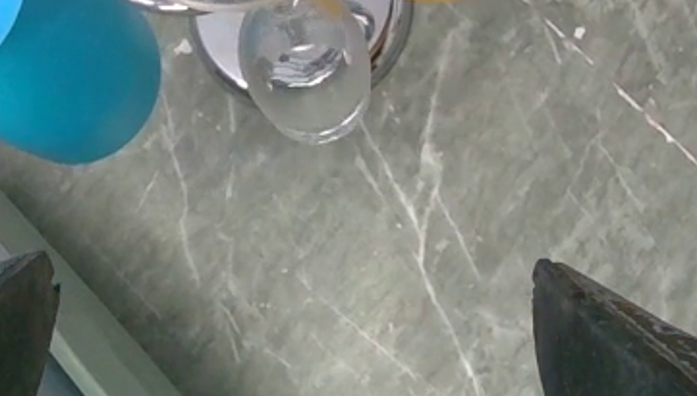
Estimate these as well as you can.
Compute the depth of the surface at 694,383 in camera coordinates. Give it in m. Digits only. 0.091
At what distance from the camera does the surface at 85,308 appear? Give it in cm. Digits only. 50.4
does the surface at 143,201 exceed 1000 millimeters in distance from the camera Nope
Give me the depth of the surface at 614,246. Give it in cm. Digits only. 50.8
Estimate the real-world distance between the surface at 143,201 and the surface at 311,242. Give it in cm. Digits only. 11.9
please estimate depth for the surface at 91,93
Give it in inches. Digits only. 13.0
